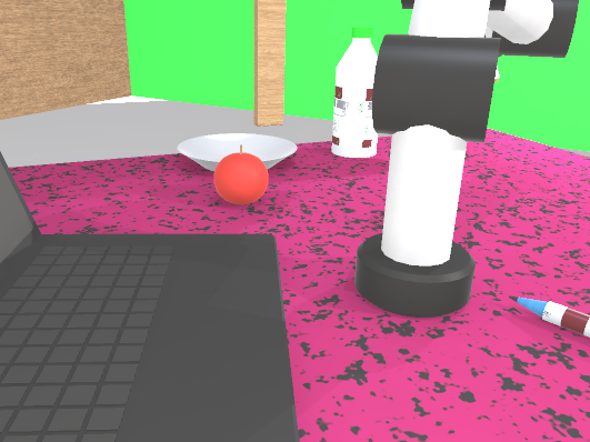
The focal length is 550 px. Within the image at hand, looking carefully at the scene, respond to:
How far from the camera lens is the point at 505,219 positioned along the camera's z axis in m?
0.604

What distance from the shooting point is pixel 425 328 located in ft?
1.298

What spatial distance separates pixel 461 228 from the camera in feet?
1.892

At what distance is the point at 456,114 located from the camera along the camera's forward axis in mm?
360

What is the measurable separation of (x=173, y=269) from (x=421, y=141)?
21.6cm

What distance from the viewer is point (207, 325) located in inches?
14.44

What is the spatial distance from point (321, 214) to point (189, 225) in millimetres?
143

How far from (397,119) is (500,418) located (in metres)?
0.196

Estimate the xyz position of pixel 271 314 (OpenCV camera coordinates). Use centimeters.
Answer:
(-1.6, 6.5, 38.3)

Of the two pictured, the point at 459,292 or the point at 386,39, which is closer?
the point at 386,39

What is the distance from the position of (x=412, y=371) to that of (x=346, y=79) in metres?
0.535

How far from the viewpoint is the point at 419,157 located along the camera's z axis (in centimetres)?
38.2

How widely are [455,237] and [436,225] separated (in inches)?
6.53

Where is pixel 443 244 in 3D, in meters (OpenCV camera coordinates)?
(0.109, 0.018, 0.408)

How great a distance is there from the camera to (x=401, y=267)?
407 mm

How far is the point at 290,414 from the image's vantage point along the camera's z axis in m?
0.290

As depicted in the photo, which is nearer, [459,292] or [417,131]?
[417,131]

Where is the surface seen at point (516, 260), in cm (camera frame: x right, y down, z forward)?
(20.0, 3.6, 50.7)

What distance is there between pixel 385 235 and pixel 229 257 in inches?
5.23

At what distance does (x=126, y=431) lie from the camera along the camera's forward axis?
274 mm
